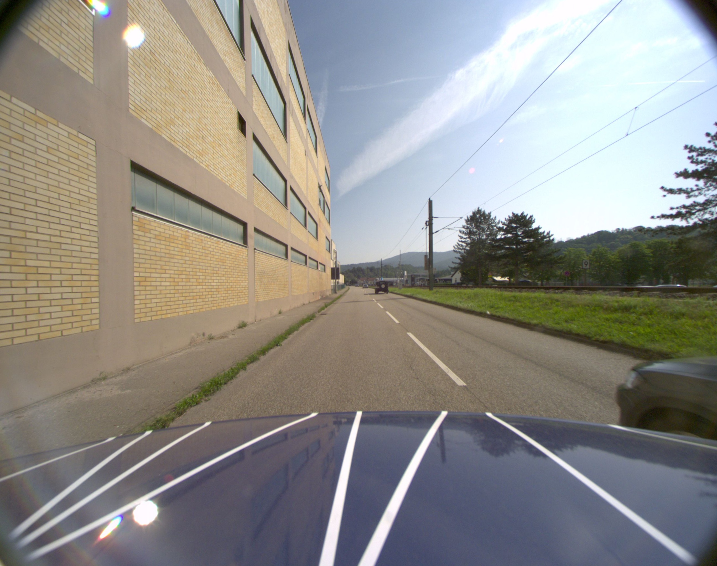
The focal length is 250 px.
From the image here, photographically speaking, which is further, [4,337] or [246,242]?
[246,242]

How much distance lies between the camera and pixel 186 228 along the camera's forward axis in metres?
6.12

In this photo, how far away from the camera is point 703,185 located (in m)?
18.7

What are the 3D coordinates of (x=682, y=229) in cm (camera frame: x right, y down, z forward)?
(2399, -416, 1871)

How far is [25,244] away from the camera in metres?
3.11

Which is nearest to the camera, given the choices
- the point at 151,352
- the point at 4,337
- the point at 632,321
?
the point at 4,337

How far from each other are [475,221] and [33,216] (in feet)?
185

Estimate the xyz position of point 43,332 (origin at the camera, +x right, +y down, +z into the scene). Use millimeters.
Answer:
(-4126, 609, 3287)

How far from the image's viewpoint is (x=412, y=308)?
15256 mm

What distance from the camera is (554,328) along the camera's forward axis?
709 cm

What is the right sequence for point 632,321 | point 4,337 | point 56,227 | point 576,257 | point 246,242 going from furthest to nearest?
point 576,257 → point 246,242 → point 632,321 → point 56,227 → point 4,337

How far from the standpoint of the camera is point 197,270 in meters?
6.38

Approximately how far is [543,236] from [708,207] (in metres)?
21.1

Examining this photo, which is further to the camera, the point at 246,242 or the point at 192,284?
the point at 246,242

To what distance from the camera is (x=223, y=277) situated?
7602 millimetres

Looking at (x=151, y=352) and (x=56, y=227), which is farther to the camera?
(x=151, y=352)

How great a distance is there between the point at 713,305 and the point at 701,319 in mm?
1815

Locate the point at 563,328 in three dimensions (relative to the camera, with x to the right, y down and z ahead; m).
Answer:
(5.63, 1.17, 6.96)

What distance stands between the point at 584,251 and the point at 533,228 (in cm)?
3480

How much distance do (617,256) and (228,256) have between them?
278 feet

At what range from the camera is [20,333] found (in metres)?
3.06

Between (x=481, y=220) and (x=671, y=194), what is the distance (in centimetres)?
3078

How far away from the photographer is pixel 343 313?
569 inches
